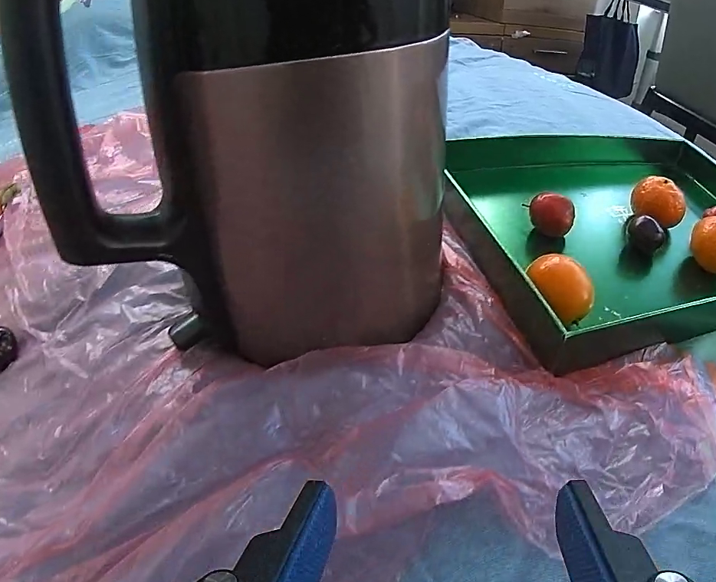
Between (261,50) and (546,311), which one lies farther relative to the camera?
(546,311)

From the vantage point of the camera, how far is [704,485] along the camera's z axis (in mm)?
161

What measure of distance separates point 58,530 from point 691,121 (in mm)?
1351

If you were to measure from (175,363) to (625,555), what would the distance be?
23.1cm

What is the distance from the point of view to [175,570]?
15.7 cm

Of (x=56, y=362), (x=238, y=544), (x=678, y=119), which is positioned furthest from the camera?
(x=678, y=119)

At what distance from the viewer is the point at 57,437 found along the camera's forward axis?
0.21 m

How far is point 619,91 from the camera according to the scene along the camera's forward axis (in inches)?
59.79

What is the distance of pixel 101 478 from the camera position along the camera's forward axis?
191 millimetres

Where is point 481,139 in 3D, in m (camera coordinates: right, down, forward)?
(0.098, -0.128, 0.369)

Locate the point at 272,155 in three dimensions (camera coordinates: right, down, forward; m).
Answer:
(-0.033, -0.051, 0.172)

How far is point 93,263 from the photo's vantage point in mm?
178

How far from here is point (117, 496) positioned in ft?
0.59

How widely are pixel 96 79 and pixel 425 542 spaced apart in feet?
3.44

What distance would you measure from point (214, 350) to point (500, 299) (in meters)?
0.17

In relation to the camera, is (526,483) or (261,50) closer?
(261,50)

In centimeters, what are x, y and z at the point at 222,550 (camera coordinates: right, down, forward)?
(-5.8, 9.9, 16.2)

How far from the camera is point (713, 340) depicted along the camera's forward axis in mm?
234

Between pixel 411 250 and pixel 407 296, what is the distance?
0.03 meters

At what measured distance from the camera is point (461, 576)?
5.99 inches

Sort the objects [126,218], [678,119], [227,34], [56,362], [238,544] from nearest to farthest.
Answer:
[227,34]
[238,544]
[126,218]
[56,362]
[678,119]

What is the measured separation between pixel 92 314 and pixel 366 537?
22.3cm
